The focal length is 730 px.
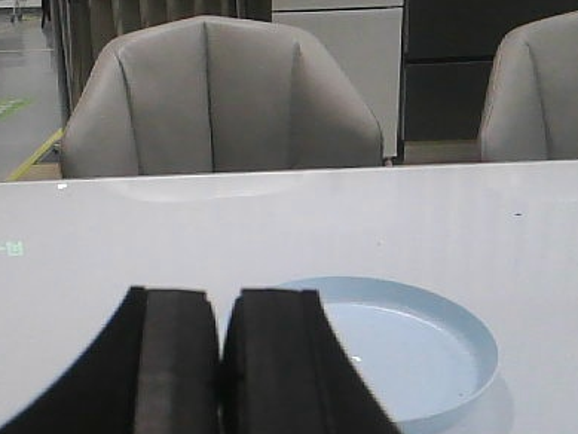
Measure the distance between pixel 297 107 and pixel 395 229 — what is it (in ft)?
1.490

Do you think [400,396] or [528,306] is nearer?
[400,396]

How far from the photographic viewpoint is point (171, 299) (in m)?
0.108

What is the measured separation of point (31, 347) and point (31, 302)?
79mm

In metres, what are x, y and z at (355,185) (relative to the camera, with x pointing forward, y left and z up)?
(0.869, -0.078, 0.038)

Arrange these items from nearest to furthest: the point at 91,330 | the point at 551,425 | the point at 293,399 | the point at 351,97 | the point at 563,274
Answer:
1. the point at 293,399
2. the point at 551,425
3. the point at 91,330
4. the point at 563,274
5. the point at 351,97

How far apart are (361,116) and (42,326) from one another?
66.3cm

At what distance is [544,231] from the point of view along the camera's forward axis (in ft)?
2.359

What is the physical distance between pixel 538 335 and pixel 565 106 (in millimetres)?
634

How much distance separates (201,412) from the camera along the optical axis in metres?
0.085

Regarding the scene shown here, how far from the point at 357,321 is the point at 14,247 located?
0.365m

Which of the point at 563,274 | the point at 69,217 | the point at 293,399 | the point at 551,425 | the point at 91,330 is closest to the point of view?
the point at 293,399

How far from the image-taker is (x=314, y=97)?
1127mm

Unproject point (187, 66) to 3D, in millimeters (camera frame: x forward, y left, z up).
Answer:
(1148, 161, 242)

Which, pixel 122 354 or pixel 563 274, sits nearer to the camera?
pixel 122 354

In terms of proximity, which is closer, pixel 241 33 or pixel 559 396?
pixel 559 396

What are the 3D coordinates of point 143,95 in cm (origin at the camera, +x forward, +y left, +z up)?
(111.6, 22.7, 18.9)

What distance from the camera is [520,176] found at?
0.876m

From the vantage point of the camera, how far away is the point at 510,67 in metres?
1.058

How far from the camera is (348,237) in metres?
0.719

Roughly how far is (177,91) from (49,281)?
56.6 centimetres

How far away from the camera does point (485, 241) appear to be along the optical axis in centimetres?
70.1

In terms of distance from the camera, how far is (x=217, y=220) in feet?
2.537
